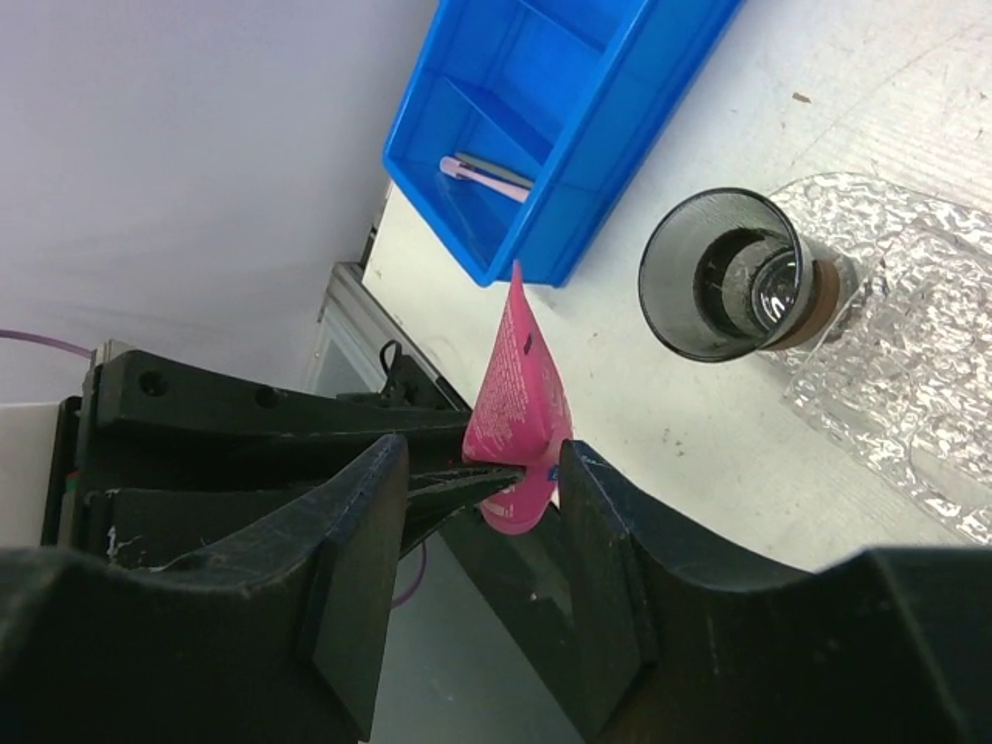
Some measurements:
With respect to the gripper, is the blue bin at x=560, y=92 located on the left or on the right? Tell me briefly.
Should be right.
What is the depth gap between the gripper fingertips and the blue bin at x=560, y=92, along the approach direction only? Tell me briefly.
Roughly 41.1 cm ahead of the tips.
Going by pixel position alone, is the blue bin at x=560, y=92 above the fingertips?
Yes.
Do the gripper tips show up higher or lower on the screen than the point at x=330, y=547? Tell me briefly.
In the 2D image, the gripper tips appear higher than the point at x=330, y=547.
